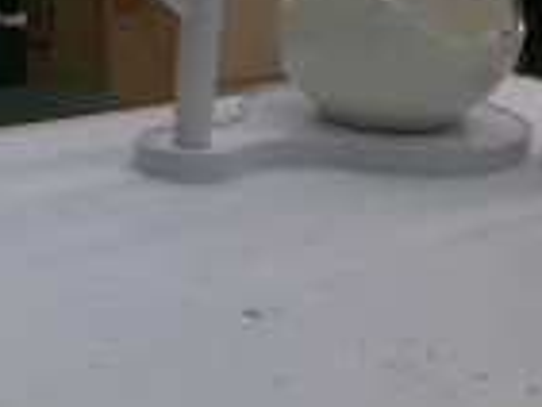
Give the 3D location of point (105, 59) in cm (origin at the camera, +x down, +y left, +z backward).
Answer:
(-33.9, 38.9, -194.6)

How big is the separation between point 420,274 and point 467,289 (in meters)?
0.020

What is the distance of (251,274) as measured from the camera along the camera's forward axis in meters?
0.352

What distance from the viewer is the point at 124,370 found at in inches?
10.29

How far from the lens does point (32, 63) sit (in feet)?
6.850

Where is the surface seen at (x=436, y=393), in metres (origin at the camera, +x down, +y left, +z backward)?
(0.059, -0.049, -0.274)

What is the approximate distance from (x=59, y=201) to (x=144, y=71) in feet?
5.384

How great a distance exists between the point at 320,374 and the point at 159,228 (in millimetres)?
142

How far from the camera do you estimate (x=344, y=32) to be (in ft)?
1.565

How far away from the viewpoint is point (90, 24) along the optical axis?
194.9 cm

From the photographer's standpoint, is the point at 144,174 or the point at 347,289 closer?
the point at 347,289

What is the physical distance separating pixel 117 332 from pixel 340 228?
0.166 m

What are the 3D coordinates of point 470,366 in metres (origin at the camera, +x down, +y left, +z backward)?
(0.054, -0.063, -0.295)

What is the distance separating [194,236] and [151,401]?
0.148m

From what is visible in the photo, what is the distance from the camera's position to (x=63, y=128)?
1.856 ft

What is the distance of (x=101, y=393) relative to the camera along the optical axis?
246 mm

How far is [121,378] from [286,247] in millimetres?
143

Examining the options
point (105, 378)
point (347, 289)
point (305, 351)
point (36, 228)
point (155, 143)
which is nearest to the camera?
point (105, 378)

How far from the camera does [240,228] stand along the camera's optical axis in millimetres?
407

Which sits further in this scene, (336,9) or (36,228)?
(336,9)

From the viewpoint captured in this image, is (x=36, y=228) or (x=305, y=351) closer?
(x=305, y=351)

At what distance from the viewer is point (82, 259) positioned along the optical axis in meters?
0.347

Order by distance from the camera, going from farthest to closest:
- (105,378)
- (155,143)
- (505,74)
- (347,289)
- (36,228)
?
1. (505,74)
2. (155,143)
3. (36,228)
4. (347,289)
5. (105,378)
